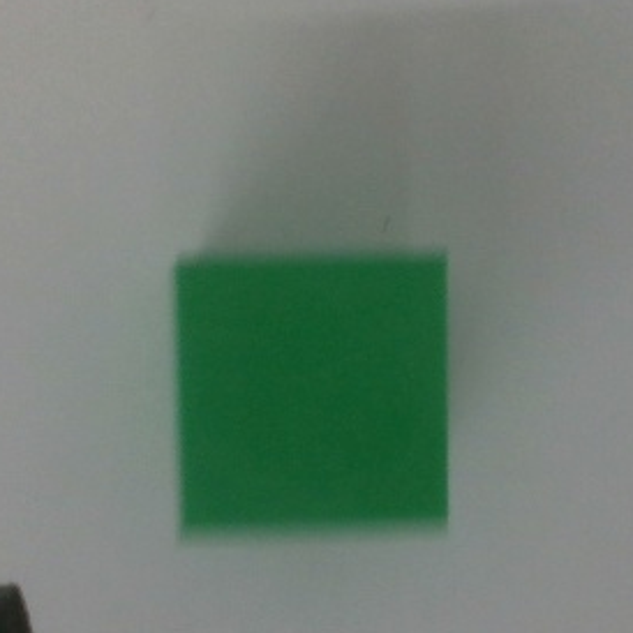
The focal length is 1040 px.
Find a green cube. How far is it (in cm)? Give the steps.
Pixel: (313, 410)
Endpoints: (310, 255), (314, 526)
Size in the image = √((314 - 310)² + (526 - 255)²) = 271 px
True size ≈ 4.7 cm
Depth = focal length × true size / size in the image = 1040 × 4.7 / 271 = 18.0 cm
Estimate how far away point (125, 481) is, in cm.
23.4
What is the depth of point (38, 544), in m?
0.234
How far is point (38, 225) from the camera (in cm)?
23.0
